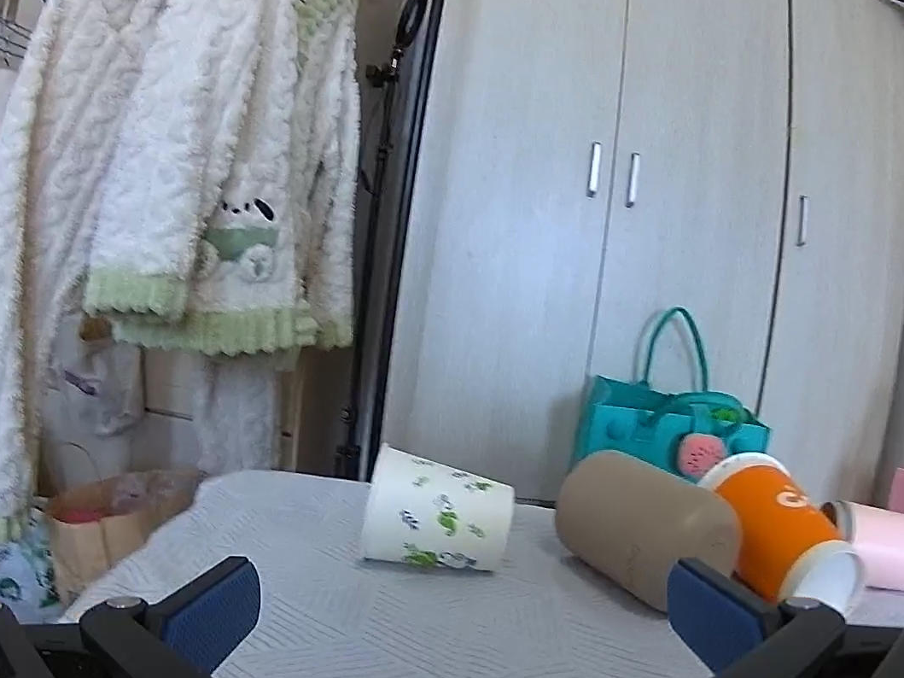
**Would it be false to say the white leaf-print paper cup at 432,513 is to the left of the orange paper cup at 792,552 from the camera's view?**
no

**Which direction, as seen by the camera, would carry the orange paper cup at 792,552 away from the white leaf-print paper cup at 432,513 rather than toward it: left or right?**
right

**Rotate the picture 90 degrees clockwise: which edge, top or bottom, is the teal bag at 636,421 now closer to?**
bottom

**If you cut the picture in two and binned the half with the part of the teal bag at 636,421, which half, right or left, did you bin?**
right

